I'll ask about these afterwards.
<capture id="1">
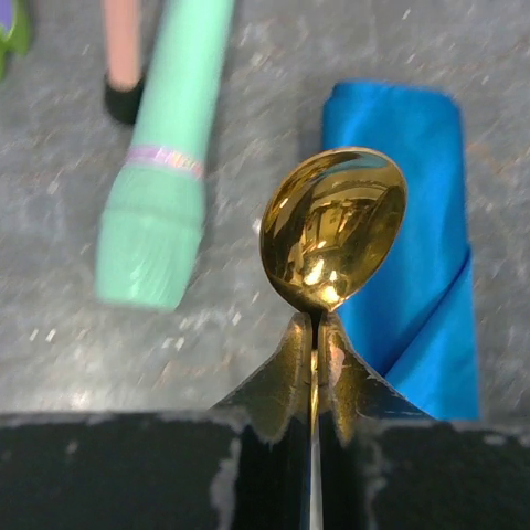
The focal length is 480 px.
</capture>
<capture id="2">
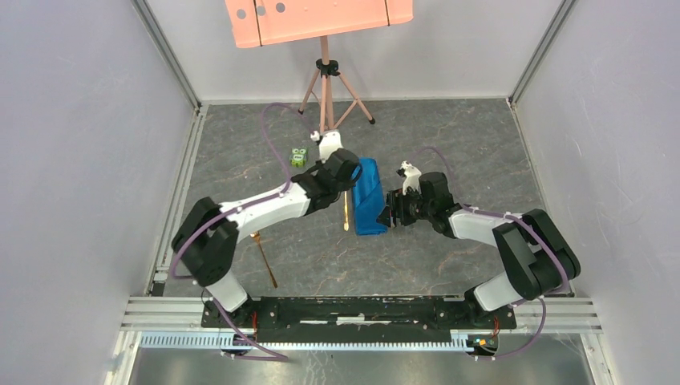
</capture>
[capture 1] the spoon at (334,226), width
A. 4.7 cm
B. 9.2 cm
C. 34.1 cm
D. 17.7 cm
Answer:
A
